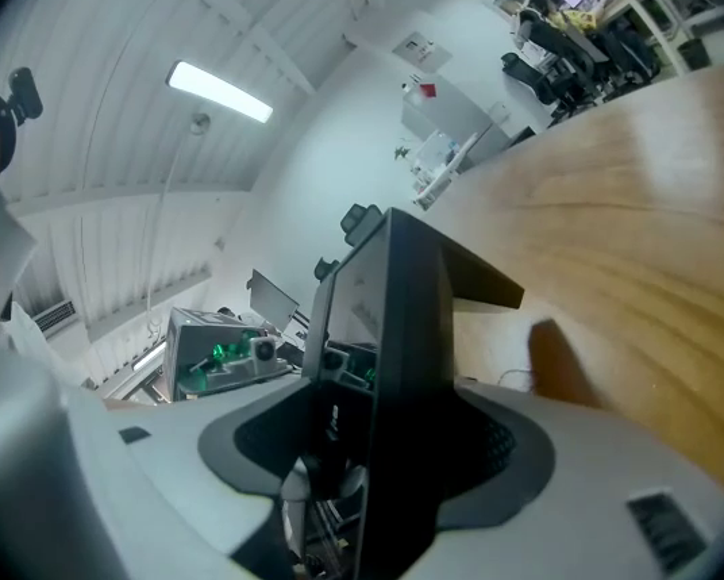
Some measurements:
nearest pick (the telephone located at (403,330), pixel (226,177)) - the telephone located at (403,330)
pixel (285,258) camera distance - 2.77 m
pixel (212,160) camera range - 1.70 m
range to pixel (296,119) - 2.03 m
